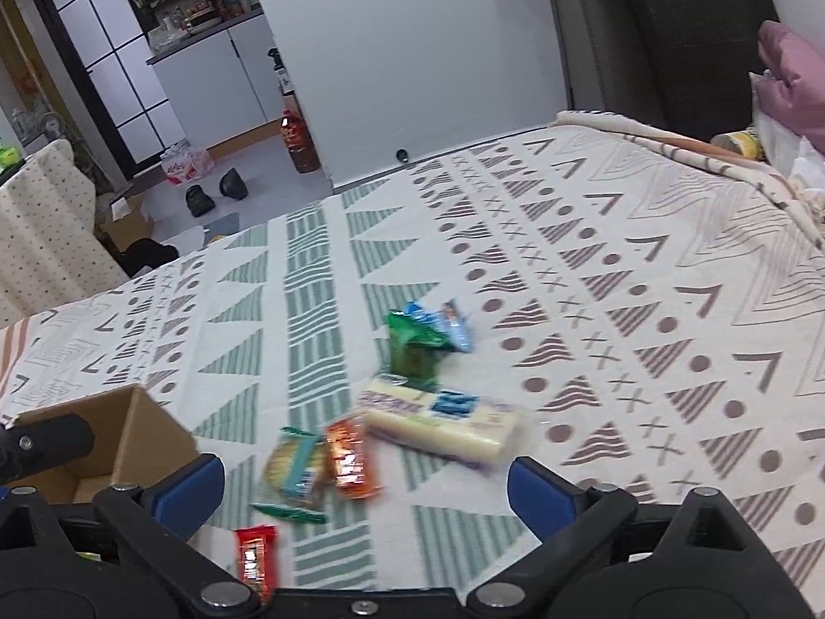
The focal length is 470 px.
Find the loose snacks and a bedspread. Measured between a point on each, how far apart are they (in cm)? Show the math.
Loose snacks: pixel (345, 461), depth: about 29.3 cm
Bedspread: pixel (634, 285), depth: about 34.3 cm
Offset across the image: about 26.8 cm
Depth offset = 34.3 - 29.3 = 5.0 cm
Total distance = sqrt(offset across the image^2 + depth offset^2) = sqrt(26.8^2 + 5.0^2) = 27.3 cm
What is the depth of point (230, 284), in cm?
56.5
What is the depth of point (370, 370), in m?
0.379
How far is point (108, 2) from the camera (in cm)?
209.4
